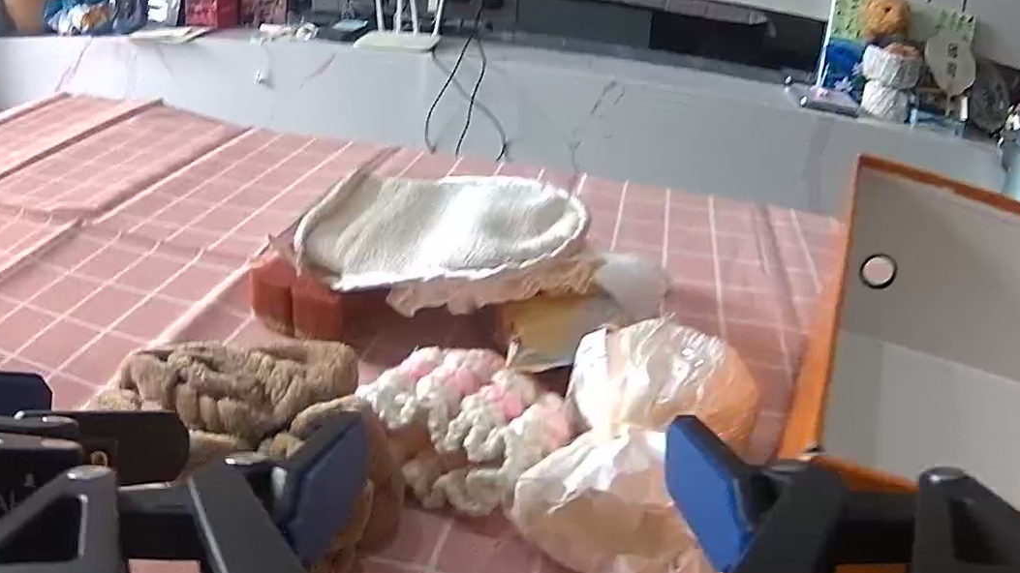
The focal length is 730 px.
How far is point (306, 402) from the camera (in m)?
0.260
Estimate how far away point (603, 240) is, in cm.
52.7
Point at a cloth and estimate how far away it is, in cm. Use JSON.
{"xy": [459, 244], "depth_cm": 34.7}
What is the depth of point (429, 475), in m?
0.274
